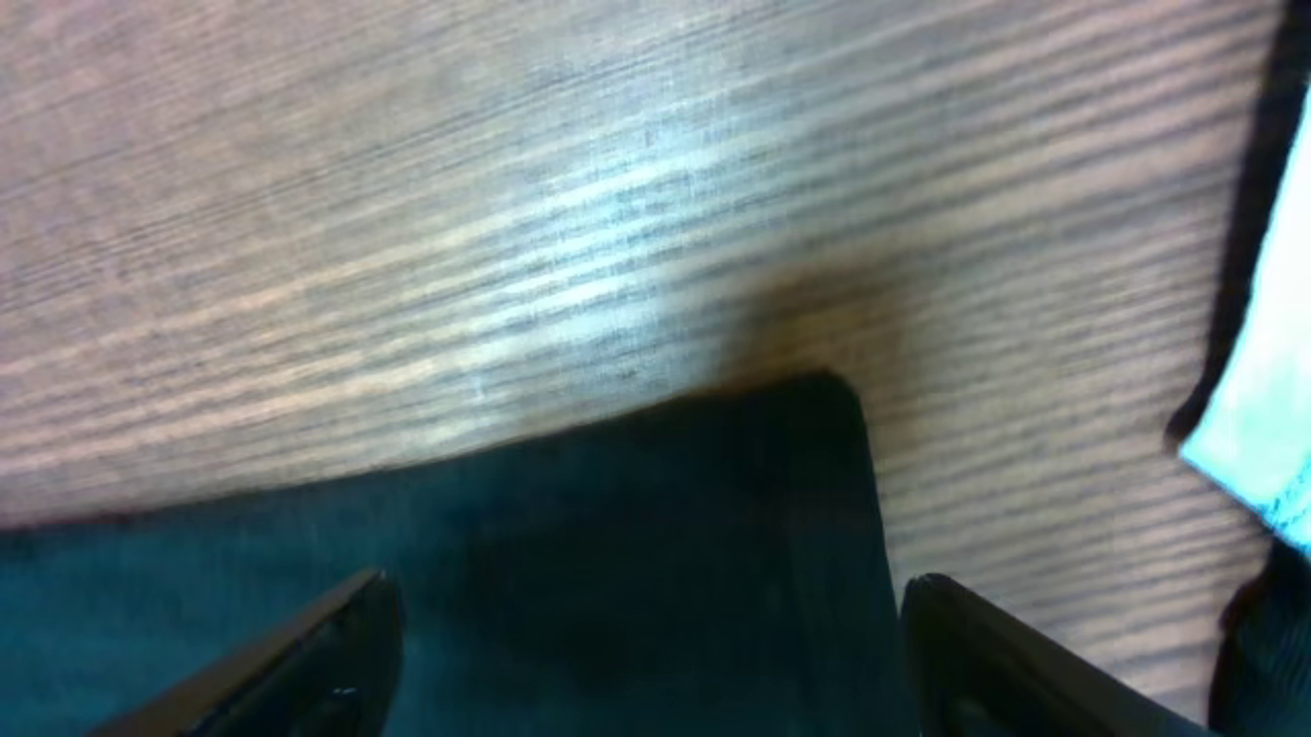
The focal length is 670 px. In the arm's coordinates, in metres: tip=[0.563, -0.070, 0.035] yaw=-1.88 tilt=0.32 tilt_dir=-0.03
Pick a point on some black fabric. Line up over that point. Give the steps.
Black fabric: pixel (636, 561)
Going straight down, the gripper lands at: (666, 518)
Gap right in the picture: about -0.006 m
Gap up in the picture: about -0.009 m
Picture right, in the arm's axes = (cos(yaw), sin(yaw)) = (cos(-1.88), sin(-1.88)) = (-0.304, -0.953)
Picture up, in the arm's axes = (-sin(yaw), cos(yaw)) = (0.953, -0.304)
Move = gap right * picture right + gap up * picture up = -0.006 * (-0.304, -0.953) + (-0.009) * (0.953, -0.304) = (-0.007, 0.008) m
Goal = tip + move = (0.563, -0.070) + (-0.007, 0.008) = (0.556, -0.062) m
Distance to move = sqrt((-0.007)^2 + 0.008^2) = 0.011 m
Lined up to begin with (within 0.02 m)? 0.011 < 0.02, so yes
